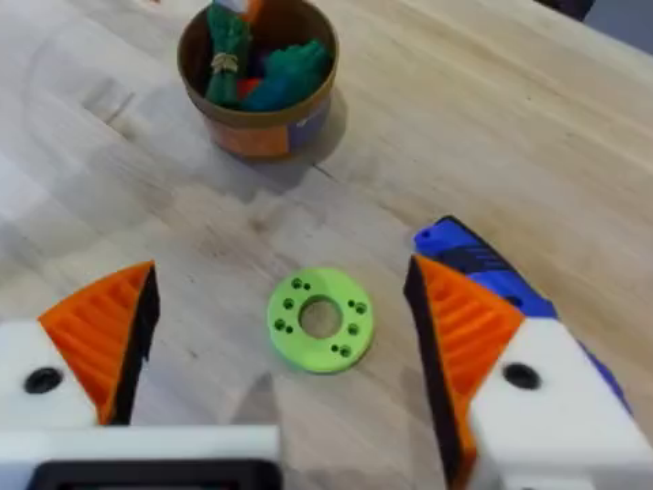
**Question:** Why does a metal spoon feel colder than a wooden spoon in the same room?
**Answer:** Metal conducts heat away from your hand faster than wood does.

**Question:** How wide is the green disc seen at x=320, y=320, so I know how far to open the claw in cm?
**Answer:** 8.8 cm

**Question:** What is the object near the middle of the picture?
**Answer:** A light green disc with a central hole

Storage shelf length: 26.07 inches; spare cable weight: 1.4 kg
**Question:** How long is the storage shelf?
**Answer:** The storage shelf is 26.07 inches long.

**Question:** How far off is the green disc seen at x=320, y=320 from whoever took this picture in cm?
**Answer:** 43.2 cm

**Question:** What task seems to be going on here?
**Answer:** A gripper seems to be lining up to pick up a round green part.

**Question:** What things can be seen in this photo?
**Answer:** Gripper fingers, a green ring, a brown tub with colourful contents, a blue tool, a wooden surface

